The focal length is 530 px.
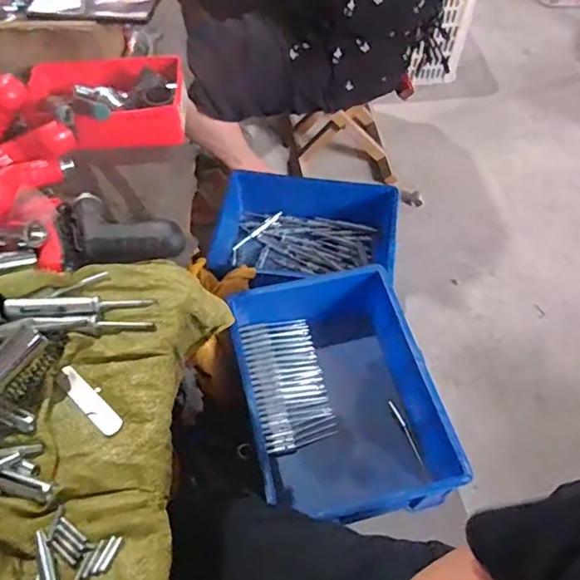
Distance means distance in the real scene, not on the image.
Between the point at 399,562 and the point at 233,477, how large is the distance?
1.282ft

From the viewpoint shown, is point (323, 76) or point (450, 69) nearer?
point (323, 76)

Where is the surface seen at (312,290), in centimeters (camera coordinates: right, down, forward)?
(4.0, 0.1, 97.8)

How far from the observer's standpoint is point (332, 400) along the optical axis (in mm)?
953

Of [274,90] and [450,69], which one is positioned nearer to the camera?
[274,90]

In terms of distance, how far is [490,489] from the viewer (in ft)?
3.32

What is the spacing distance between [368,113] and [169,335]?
1.20 meters

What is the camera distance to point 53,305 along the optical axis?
52.5cm

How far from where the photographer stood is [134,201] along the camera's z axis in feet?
2.06

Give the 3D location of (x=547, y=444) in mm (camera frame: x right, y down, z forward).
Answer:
(510, 305, 1055)

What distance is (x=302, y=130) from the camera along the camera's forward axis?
155.5cm

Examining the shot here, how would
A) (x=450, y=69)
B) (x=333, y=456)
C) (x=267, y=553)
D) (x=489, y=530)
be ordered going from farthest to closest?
(x=450, y=69) → (x=333, y=456) → (x=267, y=553) → (x=489, y=530)

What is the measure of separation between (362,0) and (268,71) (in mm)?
224

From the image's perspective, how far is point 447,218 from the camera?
136.4cm

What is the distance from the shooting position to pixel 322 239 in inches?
51.59

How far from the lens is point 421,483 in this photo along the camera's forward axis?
90.0 cm

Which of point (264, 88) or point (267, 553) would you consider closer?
point (267, 553)

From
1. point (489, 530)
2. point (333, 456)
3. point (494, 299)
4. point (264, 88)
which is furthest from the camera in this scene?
point (494, 299)

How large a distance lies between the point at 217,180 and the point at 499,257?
0.72 metres

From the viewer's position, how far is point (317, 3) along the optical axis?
3.245ft

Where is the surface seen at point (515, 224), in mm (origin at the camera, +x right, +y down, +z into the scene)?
(585, -169, 1381)

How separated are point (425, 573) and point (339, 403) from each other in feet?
1.75

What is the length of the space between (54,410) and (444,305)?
944 millimetres
